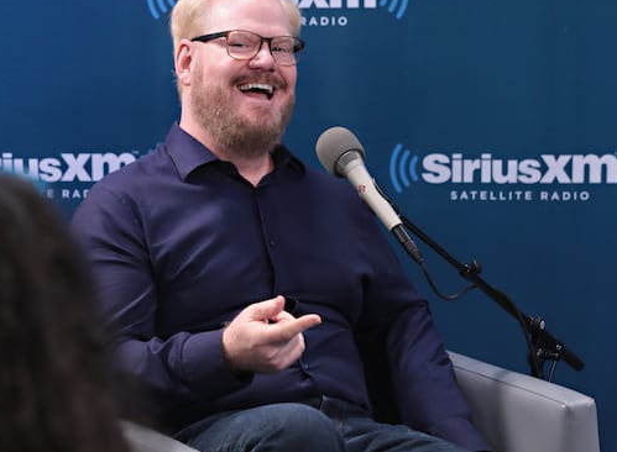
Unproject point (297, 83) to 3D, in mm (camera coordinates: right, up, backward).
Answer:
(-33, 428, -6135)

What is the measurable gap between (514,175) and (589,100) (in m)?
0.31

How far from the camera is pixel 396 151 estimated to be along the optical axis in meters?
6.11

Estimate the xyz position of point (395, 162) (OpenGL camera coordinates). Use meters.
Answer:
(0.26, 0.19, -6.12)

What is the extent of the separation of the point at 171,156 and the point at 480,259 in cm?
161

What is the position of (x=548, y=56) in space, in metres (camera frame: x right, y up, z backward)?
(0.71, 0.50, -6.05)

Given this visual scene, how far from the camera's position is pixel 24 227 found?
130cm

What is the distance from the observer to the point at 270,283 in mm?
4653

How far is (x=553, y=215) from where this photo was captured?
20.1 ft

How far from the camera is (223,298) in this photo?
451cm

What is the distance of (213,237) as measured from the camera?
4.58 m

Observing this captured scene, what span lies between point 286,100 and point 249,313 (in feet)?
4.25

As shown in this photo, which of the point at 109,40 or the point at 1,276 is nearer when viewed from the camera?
the point at 1,276

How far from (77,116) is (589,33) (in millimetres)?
1534

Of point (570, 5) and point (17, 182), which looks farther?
point (570, 5)

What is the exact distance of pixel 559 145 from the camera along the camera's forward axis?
6067 millimetres

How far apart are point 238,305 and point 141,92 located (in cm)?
168

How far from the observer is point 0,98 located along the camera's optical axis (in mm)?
6071

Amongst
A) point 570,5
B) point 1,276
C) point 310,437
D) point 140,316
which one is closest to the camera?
point 1,276

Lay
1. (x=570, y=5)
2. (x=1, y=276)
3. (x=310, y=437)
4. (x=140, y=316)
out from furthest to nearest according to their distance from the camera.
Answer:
(x=570, y=5) → (x=140, y=316) → (x=310, y=437) → (x=1, y=276)

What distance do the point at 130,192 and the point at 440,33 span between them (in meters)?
1.76

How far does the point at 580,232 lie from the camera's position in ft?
20.1

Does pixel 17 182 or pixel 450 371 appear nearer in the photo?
pixel 17 182
